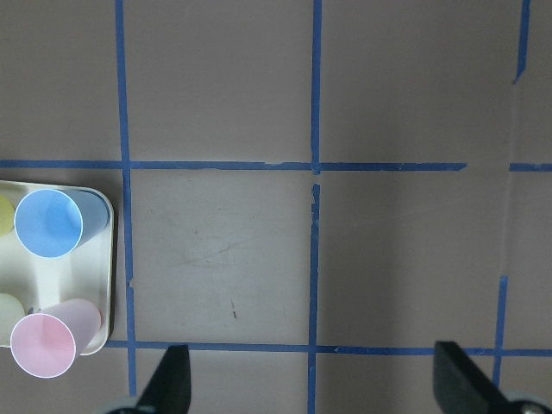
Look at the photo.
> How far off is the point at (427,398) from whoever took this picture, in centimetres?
53.0 cm.
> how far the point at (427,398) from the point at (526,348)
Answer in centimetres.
14.4 cm.
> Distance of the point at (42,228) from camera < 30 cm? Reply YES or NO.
NO.
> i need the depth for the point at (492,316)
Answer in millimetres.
514 mm.
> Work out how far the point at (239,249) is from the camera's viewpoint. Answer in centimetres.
51.6 cm.
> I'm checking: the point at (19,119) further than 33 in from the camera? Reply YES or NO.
NO.
